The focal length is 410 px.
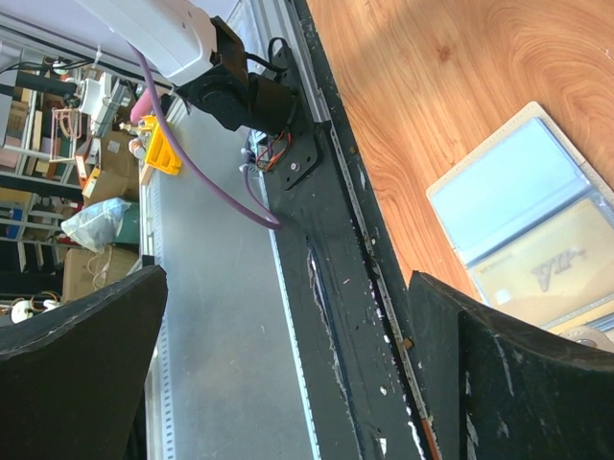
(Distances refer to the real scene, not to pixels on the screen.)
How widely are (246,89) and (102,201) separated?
9.704 ft

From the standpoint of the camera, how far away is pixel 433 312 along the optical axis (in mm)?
120

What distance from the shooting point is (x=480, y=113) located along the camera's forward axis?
0.320 meters

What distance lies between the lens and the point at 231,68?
1.344 feet

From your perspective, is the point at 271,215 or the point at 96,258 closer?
the point at 271,215

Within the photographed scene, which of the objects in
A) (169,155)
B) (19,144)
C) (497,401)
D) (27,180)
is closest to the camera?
(497,401)

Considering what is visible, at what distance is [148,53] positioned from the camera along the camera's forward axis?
37.5cm

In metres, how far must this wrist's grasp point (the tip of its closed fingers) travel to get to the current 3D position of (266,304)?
0.364

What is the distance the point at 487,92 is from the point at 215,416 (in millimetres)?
508

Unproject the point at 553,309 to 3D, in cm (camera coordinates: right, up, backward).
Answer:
(15.1, -4.8, -25.2)

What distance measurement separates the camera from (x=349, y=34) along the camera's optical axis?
459 millimetres

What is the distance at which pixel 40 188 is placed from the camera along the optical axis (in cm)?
427.2

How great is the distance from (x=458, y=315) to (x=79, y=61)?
0.826m

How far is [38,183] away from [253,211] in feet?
15.124

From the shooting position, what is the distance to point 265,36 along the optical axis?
608 mm

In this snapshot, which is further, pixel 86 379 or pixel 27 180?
pixel 27 180

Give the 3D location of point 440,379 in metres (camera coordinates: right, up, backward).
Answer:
(0.036, -0.041, -0.112)

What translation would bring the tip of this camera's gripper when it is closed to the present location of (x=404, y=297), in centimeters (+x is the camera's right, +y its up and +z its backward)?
(9.1, -4.1, -20.6)

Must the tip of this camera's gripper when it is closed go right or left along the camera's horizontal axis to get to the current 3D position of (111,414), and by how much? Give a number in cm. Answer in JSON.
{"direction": "left", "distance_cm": 4.3}

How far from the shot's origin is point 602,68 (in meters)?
0.258

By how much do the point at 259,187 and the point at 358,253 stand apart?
0.682ft

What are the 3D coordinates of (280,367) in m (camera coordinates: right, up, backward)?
(-0.030, -0.155, -0.463)

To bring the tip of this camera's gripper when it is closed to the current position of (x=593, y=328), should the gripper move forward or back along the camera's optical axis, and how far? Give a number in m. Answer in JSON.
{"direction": "forward", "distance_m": 0.082}

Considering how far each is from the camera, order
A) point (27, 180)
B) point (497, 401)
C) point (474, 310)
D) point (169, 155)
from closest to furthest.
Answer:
point (497, 401)
point (474, 310)
point (169, 155)
point (27, 180)

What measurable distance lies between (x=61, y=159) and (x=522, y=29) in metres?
4.635

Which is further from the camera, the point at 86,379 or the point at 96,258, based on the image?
the point at 96,258

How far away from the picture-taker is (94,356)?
9.7 centimetres
